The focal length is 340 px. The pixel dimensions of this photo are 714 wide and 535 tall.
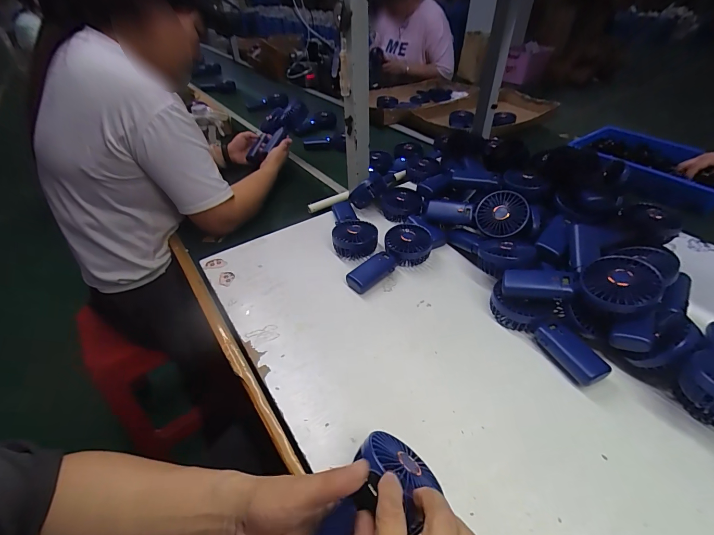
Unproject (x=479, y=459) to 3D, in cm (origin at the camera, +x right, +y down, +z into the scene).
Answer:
(13.8, 21.7, 38.7)

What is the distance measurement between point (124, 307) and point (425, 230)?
811mm

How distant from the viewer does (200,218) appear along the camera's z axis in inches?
28.93

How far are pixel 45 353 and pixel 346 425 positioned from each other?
98.9cm

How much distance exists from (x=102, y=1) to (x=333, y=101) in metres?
1.204

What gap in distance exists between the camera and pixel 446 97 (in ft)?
5.180

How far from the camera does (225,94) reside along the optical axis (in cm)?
178.3

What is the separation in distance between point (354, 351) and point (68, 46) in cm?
75.8

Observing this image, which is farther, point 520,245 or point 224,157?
point 224,157

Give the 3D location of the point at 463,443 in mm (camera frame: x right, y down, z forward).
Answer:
(125, 206, 400)

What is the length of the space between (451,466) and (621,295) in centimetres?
30.2

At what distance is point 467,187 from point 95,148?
0.732 meters

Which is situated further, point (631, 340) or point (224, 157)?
point (224, 157)

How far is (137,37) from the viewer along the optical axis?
25.74 inches

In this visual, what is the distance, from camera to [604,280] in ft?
1.502

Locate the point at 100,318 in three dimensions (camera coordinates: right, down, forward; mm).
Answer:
(-705, 141, 942)

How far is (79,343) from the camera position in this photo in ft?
3.103

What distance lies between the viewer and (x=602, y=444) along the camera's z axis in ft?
1.316

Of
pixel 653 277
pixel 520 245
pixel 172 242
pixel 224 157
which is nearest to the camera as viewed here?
pixel 653 277

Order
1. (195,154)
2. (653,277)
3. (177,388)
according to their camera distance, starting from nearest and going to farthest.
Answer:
(653,277) → (195,154) → (177,388)

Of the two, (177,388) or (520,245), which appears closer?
(520,245)

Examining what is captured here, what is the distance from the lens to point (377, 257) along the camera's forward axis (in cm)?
61.3

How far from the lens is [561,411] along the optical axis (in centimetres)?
43.1
